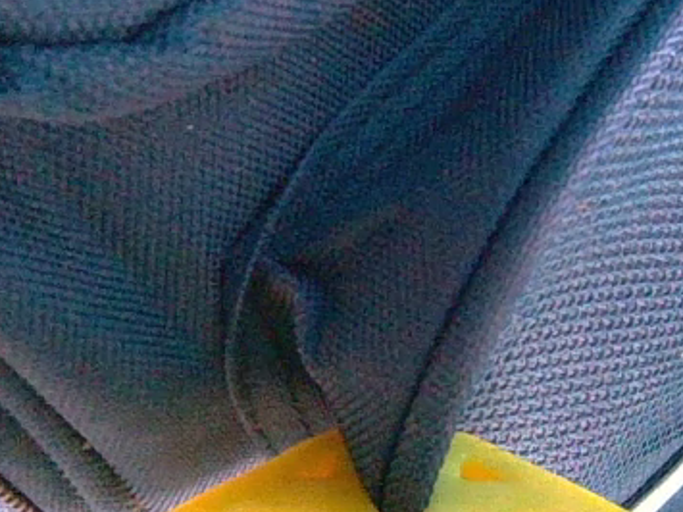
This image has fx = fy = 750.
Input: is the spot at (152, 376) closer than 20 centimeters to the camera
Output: yes
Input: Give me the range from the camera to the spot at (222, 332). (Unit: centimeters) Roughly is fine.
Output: Roughly 11 centimeters.
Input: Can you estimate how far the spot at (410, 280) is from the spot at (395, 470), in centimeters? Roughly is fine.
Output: Straight line: 2 centimeters.
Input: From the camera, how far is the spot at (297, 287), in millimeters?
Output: Estimated at 94 millimeters.
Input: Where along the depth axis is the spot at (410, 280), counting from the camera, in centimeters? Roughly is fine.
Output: About 8 centimeters.
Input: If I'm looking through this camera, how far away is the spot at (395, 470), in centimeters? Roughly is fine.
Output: 8 centimeters, roughly.
